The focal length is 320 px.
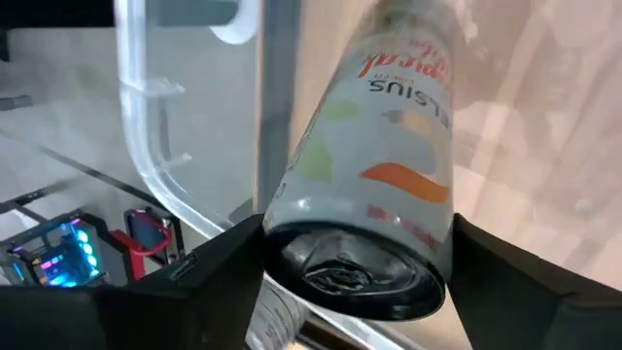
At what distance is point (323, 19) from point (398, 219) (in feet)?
0.639

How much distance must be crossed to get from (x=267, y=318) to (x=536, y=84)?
0.205 meters

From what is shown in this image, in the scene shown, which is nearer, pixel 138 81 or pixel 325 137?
pixel 325 137

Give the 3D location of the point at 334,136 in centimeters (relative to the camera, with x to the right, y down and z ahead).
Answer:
(0.6, -1.3, 9.6)

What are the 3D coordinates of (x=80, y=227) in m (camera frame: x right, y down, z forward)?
(-1.700, 0.363, 2.266)

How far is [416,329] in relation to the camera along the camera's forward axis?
0.306 m

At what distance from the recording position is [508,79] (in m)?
0.192

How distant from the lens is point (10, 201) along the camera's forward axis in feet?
8.598

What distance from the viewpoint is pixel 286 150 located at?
285 millimetres

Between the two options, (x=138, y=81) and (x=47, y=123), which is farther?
(x=47, y=123)

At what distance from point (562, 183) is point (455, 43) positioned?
11.4 cm

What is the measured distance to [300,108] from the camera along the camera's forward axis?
0.264m

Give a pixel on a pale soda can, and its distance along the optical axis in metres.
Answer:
[378, 166], 0.086 metres

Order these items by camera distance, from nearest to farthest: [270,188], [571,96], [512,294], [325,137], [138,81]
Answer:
[512,294]
[325,137]
[138,81]
[571,96]
[270,188]

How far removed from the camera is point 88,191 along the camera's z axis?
229.3 cm

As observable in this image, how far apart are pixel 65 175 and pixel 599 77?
298.6cm

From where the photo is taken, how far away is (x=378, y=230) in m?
0.076

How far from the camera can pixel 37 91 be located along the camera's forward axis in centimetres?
202.7
